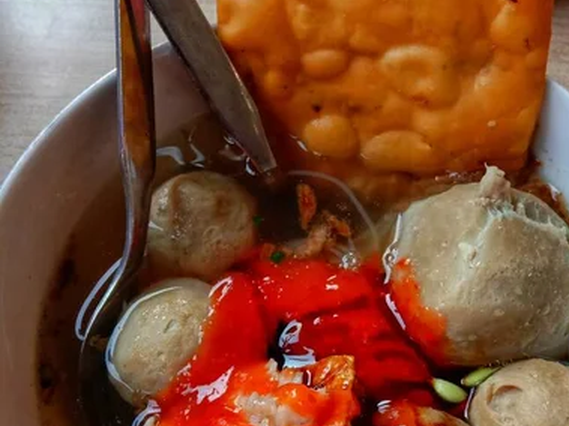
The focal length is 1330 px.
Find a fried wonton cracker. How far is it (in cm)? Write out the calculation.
Location: (395, 30)
Endpoints: (218, 9), (548, 45)
Size in pixels = sqrt((548 - 218)^2 + (45 - 9)^2) = 332 px
Physical size ≈ 7.9 cm
Depth = focal length * physical size / size in pixels = 1330 * 7.9 / 332 = 31.6 cm
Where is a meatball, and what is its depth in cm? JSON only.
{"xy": [487, 275], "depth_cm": 31.1}
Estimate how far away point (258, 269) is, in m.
0.336
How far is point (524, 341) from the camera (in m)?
0.320
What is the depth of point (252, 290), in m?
0.330
